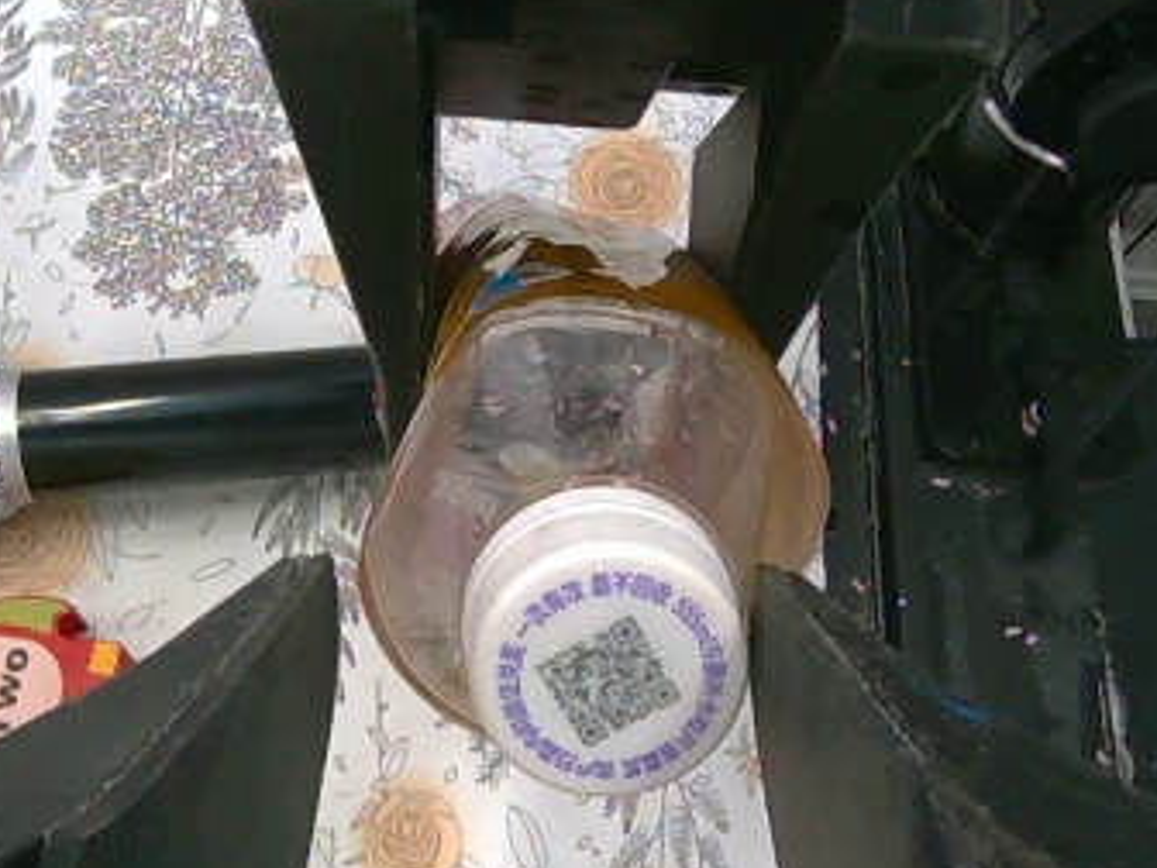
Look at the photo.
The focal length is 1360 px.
If the items were numbered upward starting from the bottom of the picture, which of the bottle @ (607,456) or the cap @ (600,618) gets the smaller number?
[a] the bottle [b] the cap
Answer: b
If pixel rows were numbered from the bottom of the photo upward, which of the cap @ (600,618) or the bottle @ (607,456) would sit on a higher-numbered row?
[a] the bottle [b] the cap
Answer: a
